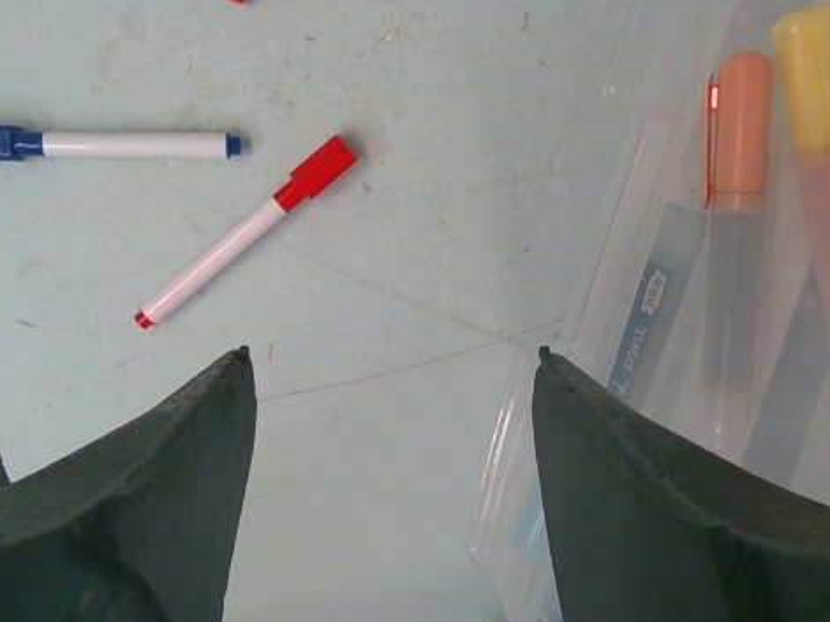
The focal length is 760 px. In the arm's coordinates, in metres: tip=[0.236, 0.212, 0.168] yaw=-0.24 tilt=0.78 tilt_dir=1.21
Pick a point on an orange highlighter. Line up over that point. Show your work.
Orange highlighter: pixel (816, 34)
Going straight down, the gripper lands at: (351, 275)
Gap right in the picture ≈ 0.129 m
Gap up in the picture ≈ 0.079 m
Picture right, in the arm's axes = (cos(yaw), sin(yaw)) = (cos(-0.24), sin(-0.24)) = (0.971, -0.238)
Picture up, in the arm's axes = (-sin(yaw), cos(yaw)) = (0.238, 0.971)
Move = gap right * picture right + gap up * picture up = 0.129 * (0.971, -0.238) + 0.079 * (0.238, 0.971) = (0.144, 0.046) m
Goal = tip + move = (0.236, 0.212) + (0.144, 0.046) = (0.380, 0.258) m
Length of the move = sqrt(0.144^2 + 0.046^2) = 0.151 m
Already lined up (within 0.02 m)? 0.151 >= 0.02, so no
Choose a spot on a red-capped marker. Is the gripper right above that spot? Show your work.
Red-capped marker: pixel (335, 157)
Going straight down, the gripper lands at: (351, 275)
Gap right in the picture ≈ -0.006 m
Gap up in the picture ≈ 0.047 m
Picture right, in the arm's axes = (cos(yaw), sin(yaw)) = (cos(-0.24), sin(-0.24)) = (0.971, -0.238)
Picture up, in the arm's axes = (-sin(yaw), cos(yaw)) = (0.238, 0.971)
Move = gap right * picture right + gap up * picture up = -0.006 * (0.971, -0.238) + 0.047 * (0.238, 0.971) = (0.005, 0.047) m
Goal = tip + move = (0.236, 0.212) + (0.005, 0.047) = (0.241, 0.259) m
Length of the move = sqrt(0.005^2 + 0.047^2) = 0.047 m
Lined up (within 0.02 m)? 0.047 >= 0.02, so no
